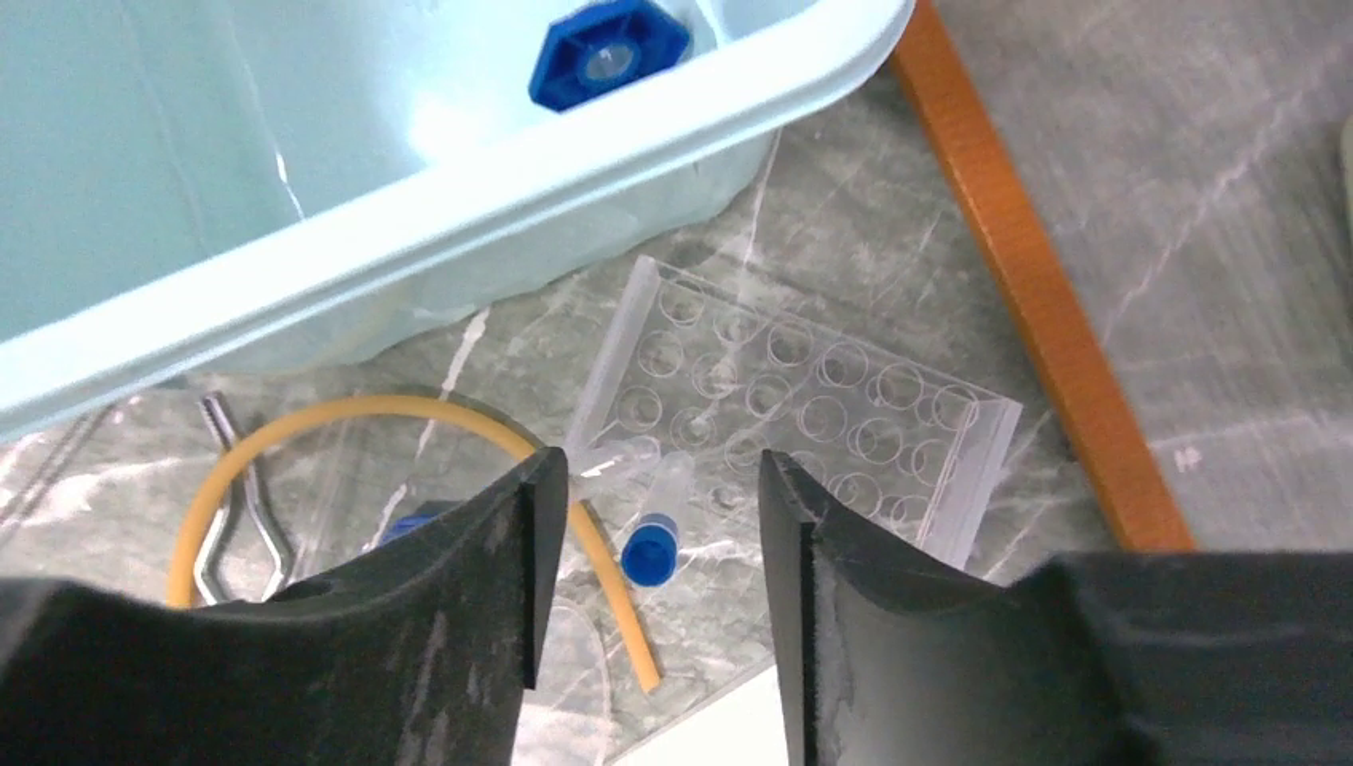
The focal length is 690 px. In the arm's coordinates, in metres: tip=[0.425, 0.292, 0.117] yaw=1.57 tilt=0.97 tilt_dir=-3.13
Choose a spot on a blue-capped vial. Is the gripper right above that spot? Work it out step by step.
Blue-capped vial: at (656, 535)
Spot straight below the gripper: (680, 459)
Offset right in the picture: about -0.003 m
Offset up in the picture: about -0.018 m
Picture right, in the arm's axes = (cos(yaw), sin(yaw)) = (cos(1.57), sin(1.57)) = (0.001, 1.000)
Picture up, in the arm's axes = (-sin(yaw), cos(yaw)) = (-1.000, 0.001)
Move = offset right * picture right + offset up * picture up = -0.003 * (0.001, 1.000) + (-0.018) * (-1.000, 0.001) = (0.018, -0.003) m
Target = tip + move = (0.425, 0.292) + (0.018, -0.003) = (0.443, 0.289) m
Distance to move = sqrt(0.018^2 + (-0.003)^2) = 0.018 m
Lined up (within 0.02 m)? 0.018 < 0.02, so yes
